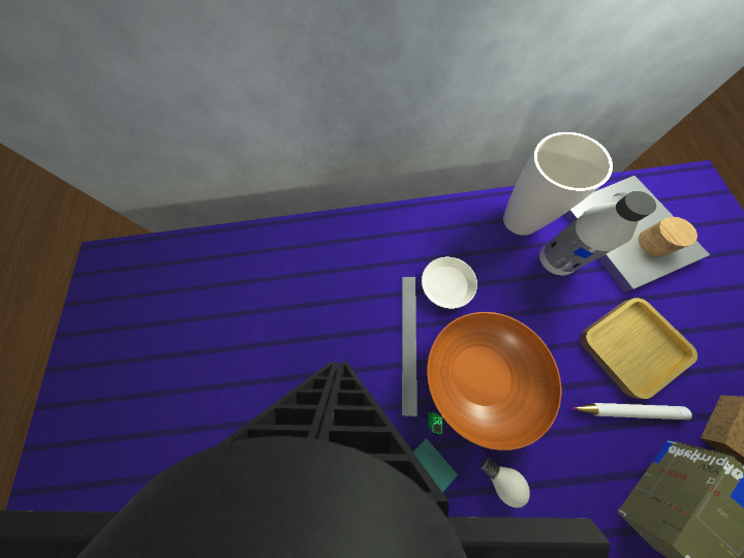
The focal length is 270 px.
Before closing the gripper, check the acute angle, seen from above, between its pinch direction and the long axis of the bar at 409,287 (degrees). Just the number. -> 89
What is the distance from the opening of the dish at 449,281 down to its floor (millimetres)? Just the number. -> 14
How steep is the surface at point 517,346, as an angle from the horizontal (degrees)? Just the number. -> 37
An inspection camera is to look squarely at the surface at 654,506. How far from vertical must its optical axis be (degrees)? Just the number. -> 90
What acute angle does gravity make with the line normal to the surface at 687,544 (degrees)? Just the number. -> 0
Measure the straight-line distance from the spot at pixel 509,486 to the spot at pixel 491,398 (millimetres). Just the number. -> 94
